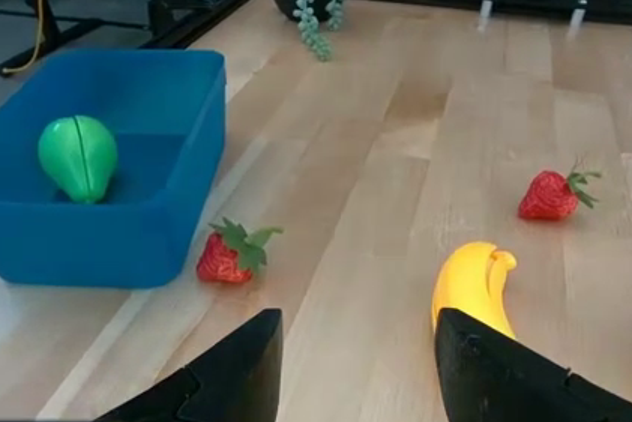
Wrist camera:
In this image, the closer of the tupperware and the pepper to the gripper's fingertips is the tupperware.
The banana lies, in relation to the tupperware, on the right side of it in the image.
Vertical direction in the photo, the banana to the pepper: up.
